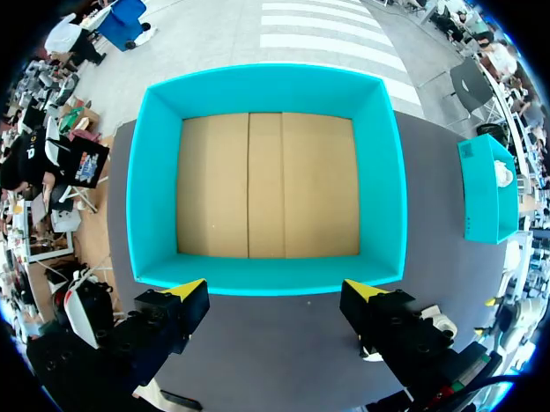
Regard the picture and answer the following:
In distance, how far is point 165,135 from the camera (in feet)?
0.915

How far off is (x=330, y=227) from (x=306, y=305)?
0.165 meters

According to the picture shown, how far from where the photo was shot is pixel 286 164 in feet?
1.098

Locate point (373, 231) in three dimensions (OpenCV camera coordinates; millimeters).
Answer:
(166, 41, 282)

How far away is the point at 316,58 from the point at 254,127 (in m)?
1.319

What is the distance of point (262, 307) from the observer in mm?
332

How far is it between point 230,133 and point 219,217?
0.161m

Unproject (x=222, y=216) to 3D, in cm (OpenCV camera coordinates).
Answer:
(-9.6, 1.8, 33.1)

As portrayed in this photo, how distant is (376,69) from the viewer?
1.094 meters

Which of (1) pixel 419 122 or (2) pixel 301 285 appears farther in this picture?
(1) pixel 419 122

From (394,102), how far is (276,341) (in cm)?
162.5

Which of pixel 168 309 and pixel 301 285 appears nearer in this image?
pixel 168 309

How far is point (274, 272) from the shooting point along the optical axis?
0.840ft

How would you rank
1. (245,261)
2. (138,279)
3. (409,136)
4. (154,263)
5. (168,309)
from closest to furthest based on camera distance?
1. (168,309)
2. (138,279)
3. (154,263)
4. (245,261)
5. (409,136)

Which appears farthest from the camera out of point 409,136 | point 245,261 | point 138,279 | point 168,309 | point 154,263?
point 409,136

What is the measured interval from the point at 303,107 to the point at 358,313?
0.341m

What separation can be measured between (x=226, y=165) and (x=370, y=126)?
266mm

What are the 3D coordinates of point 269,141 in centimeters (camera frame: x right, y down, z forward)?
(-1.1, -12.1, 33.5)

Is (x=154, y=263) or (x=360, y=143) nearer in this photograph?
(x=154, y=263)

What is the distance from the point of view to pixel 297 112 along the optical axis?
335 millimetres

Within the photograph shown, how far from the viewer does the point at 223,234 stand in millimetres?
329

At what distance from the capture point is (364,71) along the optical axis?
109.5cm

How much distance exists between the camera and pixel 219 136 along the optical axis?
334 mm
